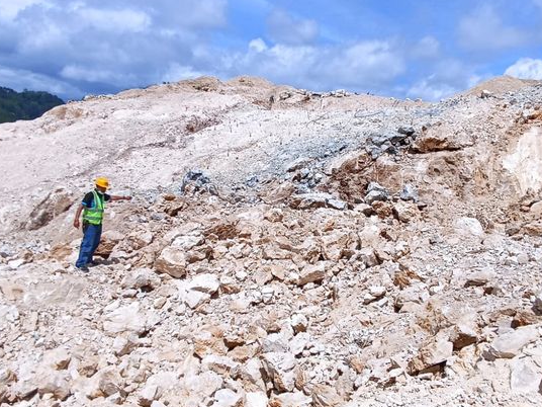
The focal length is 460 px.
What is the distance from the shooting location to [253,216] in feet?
26.1

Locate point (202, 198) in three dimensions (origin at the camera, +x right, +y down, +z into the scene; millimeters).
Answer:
(-1282, -89, 8893)

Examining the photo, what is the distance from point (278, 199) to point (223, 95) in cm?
1193

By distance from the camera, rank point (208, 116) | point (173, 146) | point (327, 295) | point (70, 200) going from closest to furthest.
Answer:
point (327, 295) → point (70, 200) → point (173, 146) → point (208, 116)

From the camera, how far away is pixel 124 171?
11303 millimetres

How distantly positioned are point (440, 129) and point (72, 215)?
23.8 feet

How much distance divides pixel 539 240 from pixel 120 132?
1228 centimetres

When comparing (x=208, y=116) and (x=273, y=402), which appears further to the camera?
(x=208, y=116)

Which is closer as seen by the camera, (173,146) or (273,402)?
(273,402)

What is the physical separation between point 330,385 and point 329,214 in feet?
11.2

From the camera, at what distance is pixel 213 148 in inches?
475

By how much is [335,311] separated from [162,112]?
1237 centimetres

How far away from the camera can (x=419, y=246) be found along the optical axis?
6.54 meters

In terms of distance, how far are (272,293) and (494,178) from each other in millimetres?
4260

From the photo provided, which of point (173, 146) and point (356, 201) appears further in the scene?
point (173, 146)

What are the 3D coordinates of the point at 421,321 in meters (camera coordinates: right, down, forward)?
(1.66, 1.30, 5.07)

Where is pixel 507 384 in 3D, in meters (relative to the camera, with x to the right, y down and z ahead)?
(1.95, 1.49, 3.74)

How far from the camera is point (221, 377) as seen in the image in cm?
532

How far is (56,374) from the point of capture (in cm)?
581

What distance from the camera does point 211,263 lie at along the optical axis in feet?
23.8

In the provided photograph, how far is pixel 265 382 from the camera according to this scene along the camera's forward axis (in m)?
5.12

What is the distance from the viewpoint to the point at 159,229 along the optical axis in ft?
27.4

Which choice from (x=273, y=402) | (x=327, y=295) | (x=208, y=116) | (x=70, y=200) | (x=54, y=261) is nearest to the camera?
(x=273, y=402)
